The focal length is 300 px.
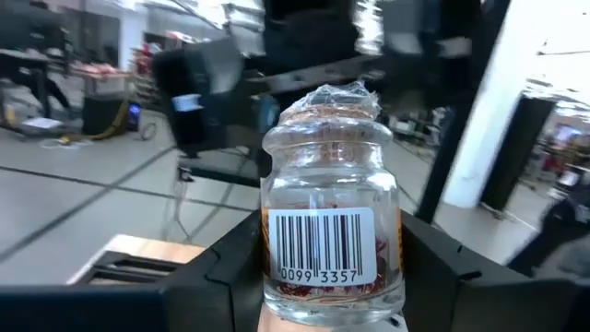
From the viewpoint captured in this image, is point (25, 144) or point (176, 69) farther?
point (25, 144)

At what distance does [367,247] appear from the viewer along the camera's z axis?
0.242 ft

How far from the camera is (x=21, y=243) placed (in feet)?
6.61

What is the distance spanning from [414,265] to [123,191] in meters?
3.41

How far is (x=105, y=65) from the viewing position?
506.5 cm

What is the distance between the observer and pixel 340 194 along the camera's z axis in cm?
7.5

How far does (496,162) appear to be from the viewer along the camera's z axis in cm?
445.9

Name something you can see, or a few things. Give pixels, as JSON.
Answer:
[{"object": "small glass jar", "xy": [329, 230]}]

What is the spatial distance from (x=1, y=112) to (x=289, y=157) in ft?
18.47

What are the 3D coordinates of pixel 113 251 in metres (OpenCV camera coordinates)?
(-0.477, 0.214, 0.769)

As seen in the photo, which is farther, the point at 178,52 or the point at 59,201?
the point at 59,201

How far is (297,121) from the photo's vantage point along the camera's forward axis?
0.282 feet

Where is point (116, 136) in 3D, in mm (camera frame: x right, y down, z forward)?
(-2787, -505, 4562)

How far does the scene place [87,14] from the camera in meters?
4.83

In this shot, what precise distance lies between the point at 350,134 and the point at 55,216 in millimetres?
3039

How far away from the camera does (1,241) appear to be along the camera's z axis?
2.00m

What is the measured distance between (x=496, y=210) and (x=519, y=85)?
5.912 feet

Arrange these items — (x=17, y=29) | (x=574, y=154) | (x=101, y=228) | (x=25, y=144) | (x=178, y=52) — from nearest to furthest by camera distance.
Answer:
(x=178, y=52)
(x=101, y=228)
(x=25, y=144)
(x=17, y=29)
(x=574, y=154)
